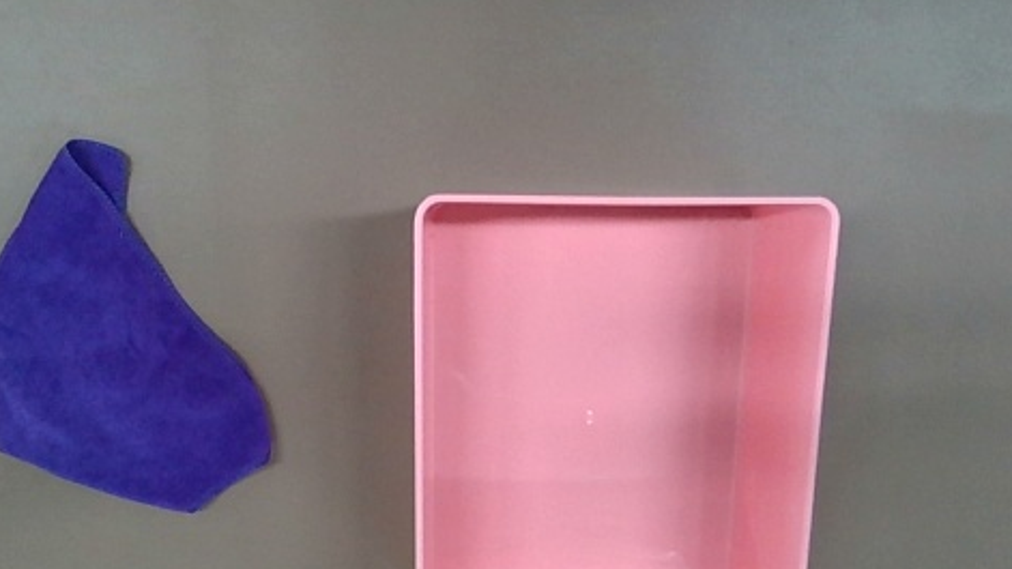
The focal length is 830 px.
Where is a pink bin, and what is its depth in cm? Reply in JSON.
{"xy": [622, 351], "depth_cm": 57.8}
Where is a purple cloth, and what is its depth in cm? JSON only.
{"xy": [114, 389], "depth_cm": 57.4}
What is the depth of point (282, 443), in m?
0.59
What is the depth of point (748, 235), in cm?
56.7
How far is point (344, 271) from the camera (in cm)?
56.6
